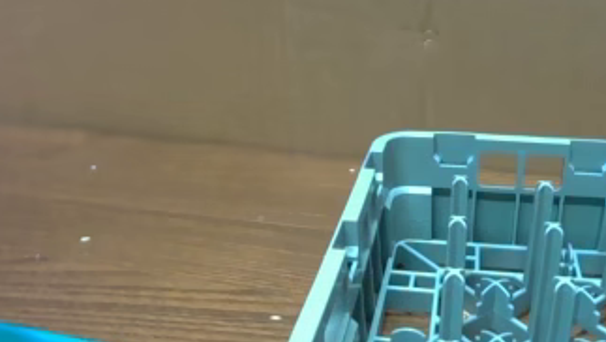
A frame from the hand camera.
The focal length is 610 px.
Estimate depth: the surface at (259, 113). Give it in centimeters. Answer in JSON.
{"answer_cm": 69.0}
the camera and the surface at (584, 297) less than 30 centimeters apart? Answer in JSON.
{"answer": false}
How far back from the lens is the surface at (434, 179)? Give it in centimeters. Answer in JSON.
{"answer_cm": 43.4}
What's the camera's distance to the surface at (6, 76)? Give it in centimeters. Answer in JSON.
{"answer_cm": 81.9}
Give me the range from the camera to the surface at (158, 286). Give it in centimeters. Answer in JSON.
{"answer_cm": 46.5}
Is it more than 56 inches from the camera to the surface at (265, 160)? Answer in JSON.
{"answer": false}
